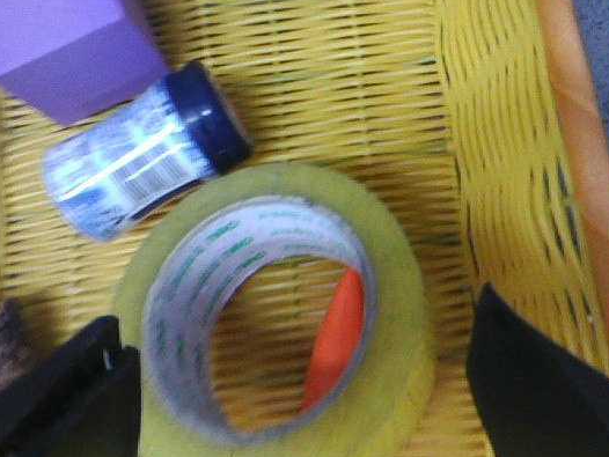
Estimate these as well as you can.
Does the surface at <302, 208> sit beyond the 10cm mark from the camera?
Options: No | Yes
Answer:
Yes
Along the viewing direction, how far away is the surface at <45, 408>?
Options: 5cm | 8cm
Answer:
8cm
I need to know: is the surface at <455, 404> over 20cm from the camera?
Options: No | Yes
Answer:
Yes
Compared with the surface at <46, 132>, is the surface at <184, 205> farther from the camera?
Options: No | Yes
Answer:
No
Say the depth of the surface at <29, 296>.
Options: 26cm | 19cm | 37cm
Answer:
26cm
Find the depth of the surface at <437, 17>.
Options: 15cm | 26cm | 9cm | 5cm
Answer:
26cm
